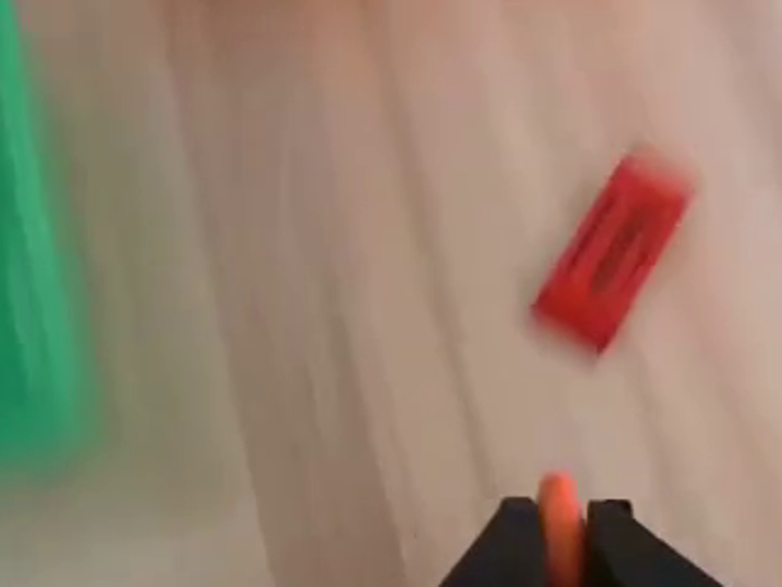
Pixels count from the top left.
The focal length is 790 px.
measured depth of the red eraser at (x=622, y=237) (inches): 8
